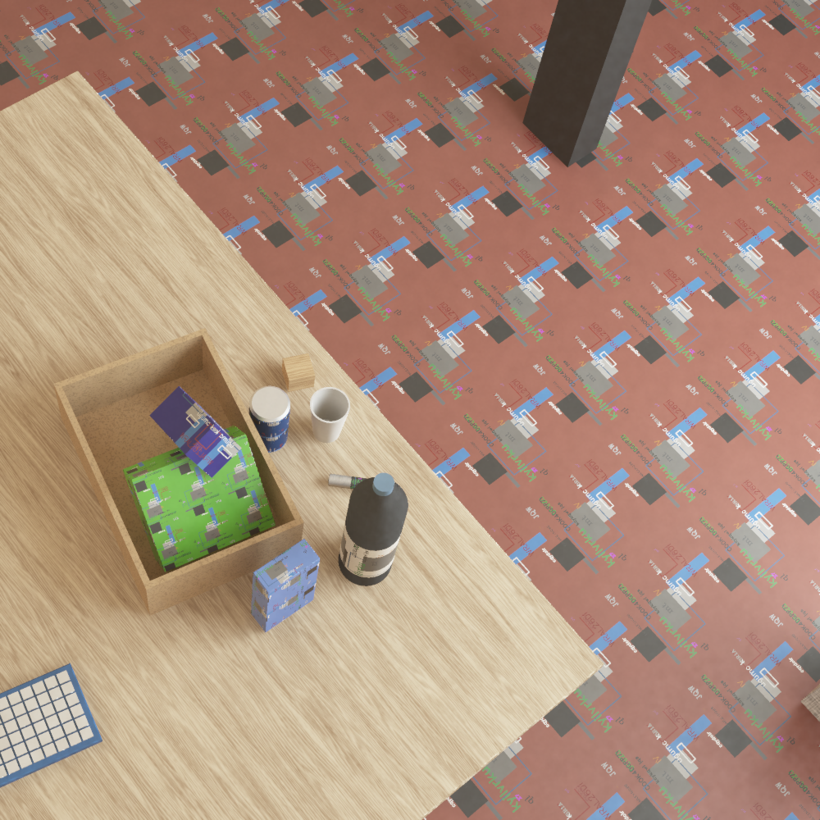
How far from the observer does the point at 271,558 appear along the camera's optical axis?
225.4cm

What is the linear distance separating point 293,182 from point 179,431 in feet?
4.385

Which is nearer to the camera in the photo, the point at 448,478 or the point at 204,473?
the point at 204,473

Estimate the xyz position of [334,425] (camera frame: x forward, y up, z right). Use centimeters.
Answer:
(231.3, -2.6, -12.4)

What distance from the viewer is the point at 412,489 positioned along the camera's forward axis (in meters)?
2.364

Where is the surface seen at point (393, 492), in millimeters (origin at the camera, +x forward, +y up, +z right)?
(2046, -119, -24)

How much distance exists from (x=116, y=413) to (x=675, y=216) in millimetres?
1652

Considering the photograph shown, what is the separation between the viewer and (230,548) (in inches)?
84.75

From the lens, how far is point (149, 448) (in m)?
2.340

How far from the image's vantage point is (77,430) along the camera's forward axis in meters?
2.212

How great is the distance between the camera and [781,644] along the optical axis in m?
2.976

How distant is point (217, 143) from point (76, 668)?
1.615m

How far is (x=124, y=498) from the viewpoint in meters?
2.295

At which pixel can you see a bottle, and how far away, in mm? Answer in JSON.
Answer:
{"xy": [372, 530], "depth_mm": 2071}

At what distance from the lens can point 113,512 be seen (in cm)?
215.7

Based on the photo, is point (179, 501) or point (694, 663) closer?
point (179, 501)

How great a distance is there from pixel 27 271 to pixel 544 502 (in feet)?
3.977

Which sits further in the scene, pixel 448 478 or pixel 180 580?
pixel 448 478
